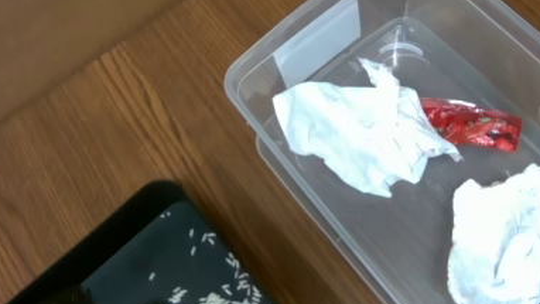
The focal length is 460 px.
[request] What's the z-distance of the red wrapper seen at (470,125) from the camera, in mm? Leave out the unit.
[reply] 373
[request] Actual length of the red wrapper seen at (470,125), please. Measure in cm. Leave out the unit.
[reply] 7.3
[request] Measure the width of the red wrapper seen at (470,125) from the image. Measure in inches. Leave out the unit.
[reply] 1.3
